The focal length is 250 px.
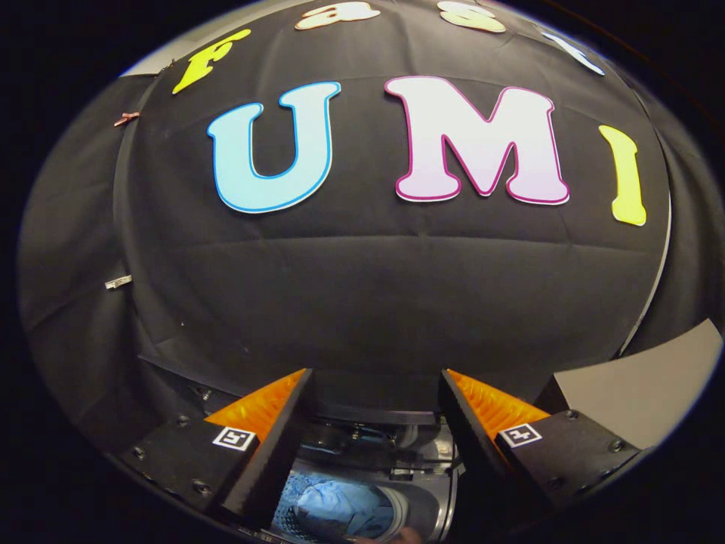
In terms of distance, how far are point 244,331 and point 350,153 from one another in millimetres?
532

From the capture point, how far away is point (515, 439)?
54mm

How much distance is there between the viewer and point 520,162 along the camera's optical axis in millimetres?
347

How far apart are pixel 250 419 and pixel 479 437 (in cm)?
9.8

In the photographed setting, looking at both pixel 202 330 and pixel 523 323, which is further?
pixel 202 330

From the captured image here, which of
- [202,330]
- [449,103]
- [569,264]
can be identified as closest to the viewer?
[449,103]

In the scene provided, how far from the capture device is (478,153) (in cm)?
35.8

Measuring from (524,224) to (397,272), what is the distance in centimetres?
26.8

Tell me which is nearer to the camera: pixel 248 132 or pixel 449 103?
pixel 449 103

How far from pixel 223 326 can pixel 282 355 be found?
18.9 cm

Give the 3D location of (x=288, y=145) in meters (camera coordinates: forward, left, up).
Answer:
(0.406, 0.146, 0.281)

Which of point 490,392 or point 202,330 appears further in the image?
point 202,330

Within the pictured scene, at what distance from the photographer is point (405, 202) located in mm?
412

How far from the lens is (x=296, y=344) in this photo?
55.2 centimetres

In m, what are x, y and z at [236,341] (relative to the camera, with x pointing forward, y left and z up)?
(0.594, 0.352, -0.215)

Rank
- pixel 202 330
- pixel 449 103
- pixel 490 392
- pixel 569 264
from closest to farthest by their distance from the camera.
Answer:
pixel 490 392, pixel 449 103, pixel 569 264, pixel 202 330

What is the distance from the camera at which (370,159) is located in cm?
39.5

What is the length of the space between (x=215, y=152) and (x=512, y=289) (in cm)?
73.1

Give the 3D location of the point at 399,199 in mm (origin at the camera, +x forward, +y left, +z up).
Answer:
(411, -62, 146)

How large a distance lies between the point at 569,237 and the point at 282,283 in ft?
2.025

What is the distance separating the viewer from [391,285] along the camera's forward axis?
46.5 cm

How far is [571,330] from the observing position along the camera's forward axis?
428mm

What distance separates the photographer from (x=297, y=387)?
0.121 metres
